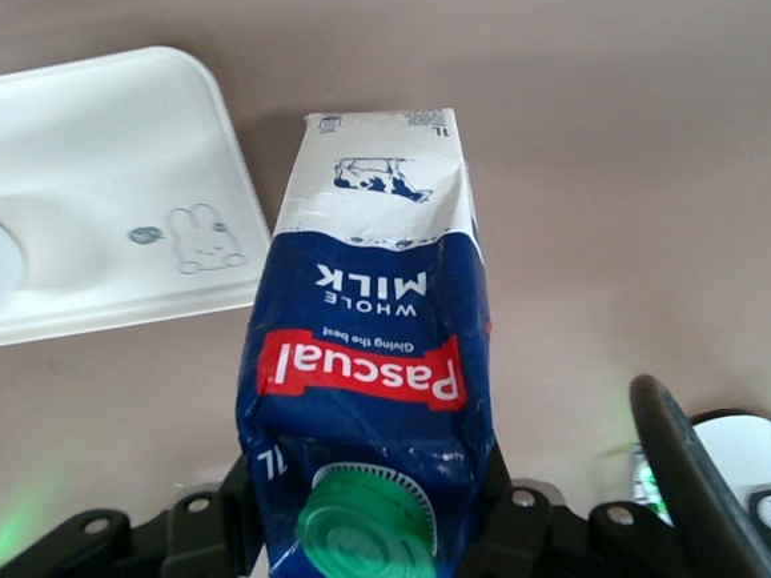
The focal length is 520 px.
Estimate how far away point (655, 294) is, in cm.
49.6
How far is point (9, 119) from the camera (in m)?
0.367
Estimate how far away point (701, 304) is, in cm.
50.4
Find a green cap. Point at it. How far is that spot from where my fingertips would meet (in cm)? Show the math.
Where the fingertips would meet: at (374, 448), depth ~ 16.4 cm
Green cap: at (365, 528), depth ~ 12.2 cm
Ahead = object depth - fingertip depth = 12.2 - 16.4 = -4.2 cm
Right of the fingertips ~ 0.1 cm
Down from the fingertips ~ 0.4 cm
Straight-line distance = sqrt(ahead**2 + right**2 + down**2) = sqrt((-4.2)**2 + 0.1**2 + 0.4**2) = 4.2 cm
